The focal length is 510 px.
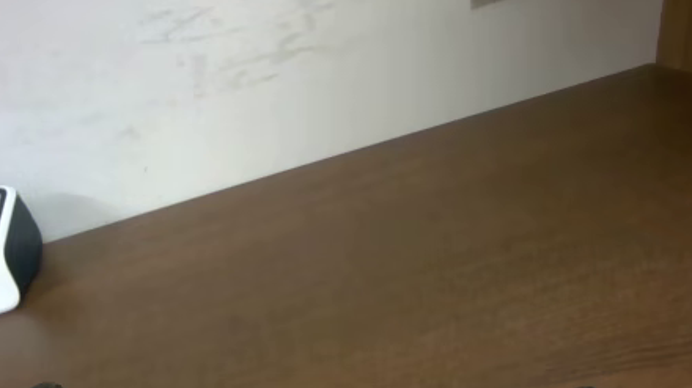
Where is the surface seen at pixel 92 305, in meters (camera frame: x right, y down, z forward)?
(-0.233, 0.102, 0.449)

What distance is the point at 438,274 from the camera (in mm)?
389

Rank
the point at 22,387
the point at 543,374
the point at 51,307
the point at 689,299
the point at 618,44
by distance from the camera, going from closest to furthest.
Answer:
the point at 543,374 → the point at 689,299 → the point at 22,387 → the point at 51,307 → the point at 618,44

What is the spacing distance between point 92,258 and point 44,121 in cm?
15.7

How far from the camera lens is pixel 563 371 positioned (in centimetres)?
28.8

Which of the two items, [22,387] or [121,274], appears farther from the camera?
[121,274]

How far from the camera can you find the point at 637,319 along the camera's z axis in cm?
31.3

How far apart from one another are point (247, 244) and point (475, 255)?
0.215 m

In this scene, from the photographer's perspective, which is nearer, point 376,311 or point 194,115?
point 376,311

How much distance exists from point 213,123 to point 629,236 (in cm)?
42.6

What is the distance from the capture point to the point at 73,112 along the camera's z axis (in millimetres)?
540

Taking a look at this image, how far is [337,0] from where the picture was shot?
559 mm

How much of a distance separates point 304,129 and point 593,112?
327 mm

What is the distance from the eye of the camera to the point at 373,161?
599mm

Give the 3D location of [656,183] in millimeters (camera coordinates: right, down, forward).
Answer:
(259, -9, 441)

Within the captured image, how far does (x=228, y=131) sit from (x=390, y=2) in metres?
0.230

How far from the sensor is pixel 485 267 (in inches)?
15.20

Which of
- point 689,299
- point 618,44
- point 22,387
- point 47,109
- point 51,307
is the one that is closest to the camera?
point 689,299

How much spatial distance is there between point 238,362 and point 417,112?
39.7cm

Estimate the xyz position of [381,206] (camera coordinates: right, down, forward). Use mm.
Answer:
(34, 13, 500)

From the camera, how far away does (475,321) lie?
13.26 inches

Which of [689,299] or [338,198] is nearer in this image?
[689,299]

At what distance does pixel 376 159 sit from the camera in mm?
603
